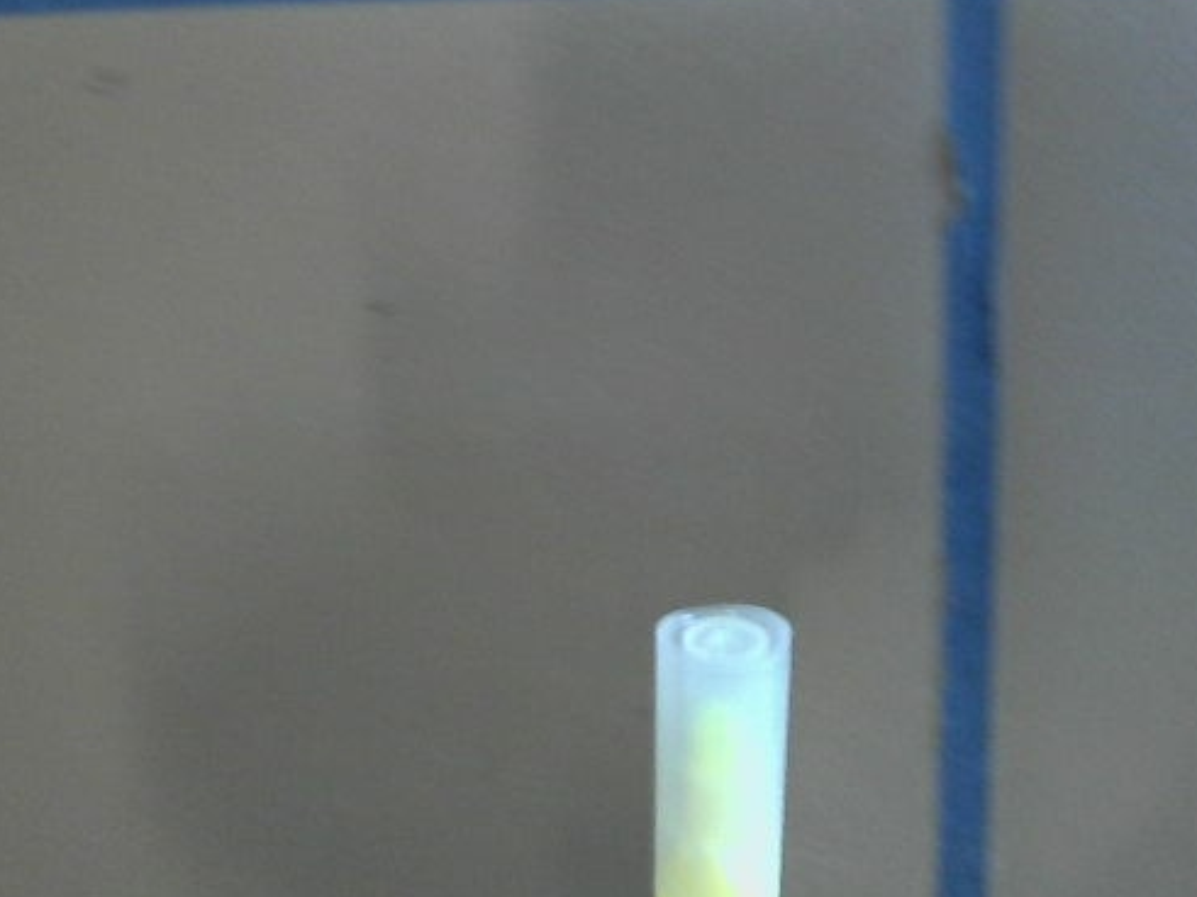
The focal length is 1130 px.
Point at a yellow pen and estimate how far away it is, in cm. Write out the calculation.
Position in the image: (720, 764)
Edge pixels: (657, 812), (781, 813)
Span in the image = √((781 - 657)² + (813 - 812)²) = 124 px
Physical span ≈ 1.5 cm
Distance from the camera = focal length · physical span / span in the image = 1130 · 1.5 / 124 = 13.7 cm
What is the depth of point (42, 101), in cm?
21.4
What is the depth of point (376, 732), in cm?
22.8
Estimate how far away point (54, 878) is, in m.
0.240
